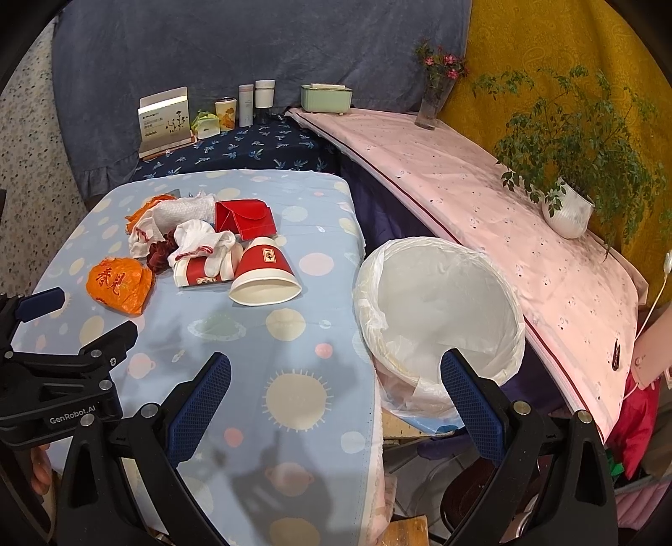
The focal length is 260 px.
The green box seen at (325, 99) is how far from the camera (cm)? Roughly is fine. It may not be in the frame, in which case answer "absent". Answer: 79
In this photo, does the white-lined bin lie less than 70cm from the point the shot was taken from? (Y/N)
It may not be in the frame, in which case answer "absent". Answer: Y
Which is farther away in this picture, point (236, 295) or point (363, 259)? Answer: point (363, 259)
How far away does the pink-covered ledge seen at (503, 202) sit from the point where this was shot (cm)? Roughly is fine. It may not be in the frame, in which case answer "absent". Answer: 54
what is distance between point (153, 136) and the flower vase seen at (432, 100)
Answer in cm. Roughly is fine. It may not be in the frame, in which case answer "absent". Answer: 115
Find the distance between point (146, 175) and the camera. Answer in cm. Roughly is fine. Answer: 56
